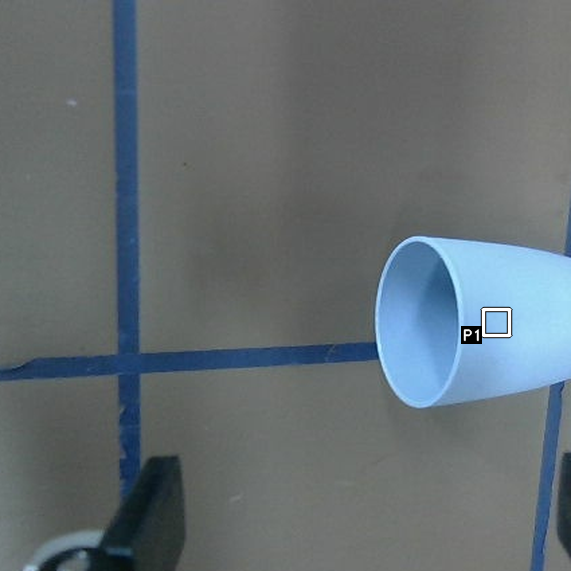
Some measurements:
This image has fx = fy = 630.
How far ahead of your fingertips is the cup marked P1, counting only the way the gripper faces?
About 10.4 cm.
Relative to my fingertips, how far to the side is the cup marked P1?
Something like 5.6 cm to the right.
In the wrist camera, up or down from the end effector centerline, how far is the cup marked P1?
Moving 1.7 cm up aligns it.
